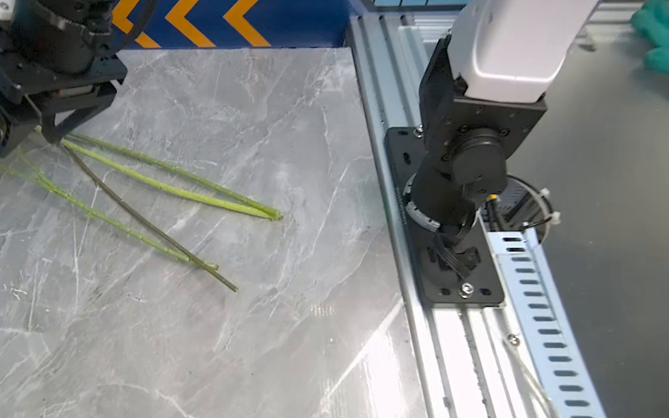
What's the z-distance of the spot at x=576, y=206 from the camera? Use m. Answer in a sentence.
Seen from the camera, the spot at x=576, y=206 lies at a depth of 0.487 m.
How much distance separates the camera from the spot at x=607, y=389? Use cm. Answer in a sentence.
The spot at x=607, y=389 is at a depth of 37.7 cm.
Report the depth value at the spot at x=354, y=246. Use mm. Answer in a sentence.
Measured from the camera, the spot at x=354, y=246 is 408 mm away.
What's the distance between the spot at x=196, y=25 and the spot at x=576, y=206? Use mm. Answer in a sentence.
From the spot at x=196, y=25 to the spot at x=576, y=206 it is 509 mm.
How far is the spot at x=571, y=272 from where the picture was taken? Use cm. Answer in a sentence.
The spot at x=571, y=272 appears at a camera distance of 43.8 cm.
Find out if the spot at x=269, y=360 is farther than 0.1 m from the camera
Yes.
